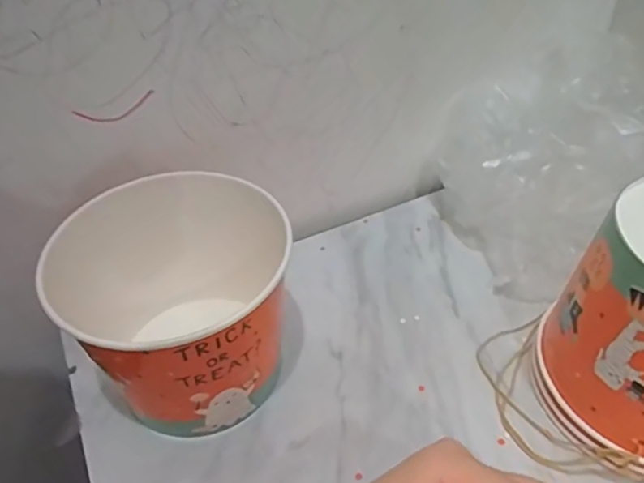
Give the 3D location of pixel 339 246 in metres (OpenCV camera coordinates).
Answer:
(0.017, 0.005, 0.568)

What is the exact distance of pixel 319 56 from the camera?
0.472 meters

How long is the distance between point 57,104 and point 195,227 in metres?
0.137

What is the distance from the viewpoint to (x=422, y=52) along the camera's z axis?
0.518 metres

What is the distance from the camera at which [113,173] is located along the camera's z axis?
1.484 ft

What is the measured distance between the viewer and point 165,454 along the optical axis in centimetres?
42.1

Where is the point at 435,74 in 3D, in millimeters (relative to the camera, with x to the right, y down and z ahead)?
(107, -157, 539)

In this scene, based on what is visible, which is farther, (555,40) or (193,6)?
(555,40)

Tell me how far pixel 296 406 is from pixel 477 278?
8.24 inches

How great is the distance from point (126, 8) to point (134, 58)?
0.112 ft

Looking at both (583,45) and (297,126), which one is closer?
(297,126)

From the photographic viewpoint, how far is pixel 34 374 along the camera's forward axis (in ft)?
1.794

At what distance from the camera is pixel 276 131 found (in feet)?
1.619

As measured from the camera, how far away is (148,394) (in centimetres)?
38.0

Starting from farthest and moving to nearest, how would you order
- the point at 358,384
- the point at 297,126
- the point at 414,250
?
the point at 414,250, the point at 297,126, the point at 358,384

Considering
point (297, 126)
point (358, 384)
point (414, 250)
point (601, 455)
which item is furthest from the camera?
point (414, 250)

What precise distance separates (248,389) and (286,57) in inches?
10.17

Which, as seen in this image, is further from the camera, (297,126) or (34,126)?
(297,126)

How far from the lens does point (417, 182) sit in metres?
0.610

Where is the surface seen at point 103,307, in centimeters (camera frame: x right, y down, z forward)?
(-18.0, 5.5, 47.4)

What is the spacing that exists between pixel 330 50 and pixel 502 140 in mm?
167

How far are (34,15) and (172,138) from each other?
0.129 meters

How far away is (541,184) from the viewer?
49.4 centimetres
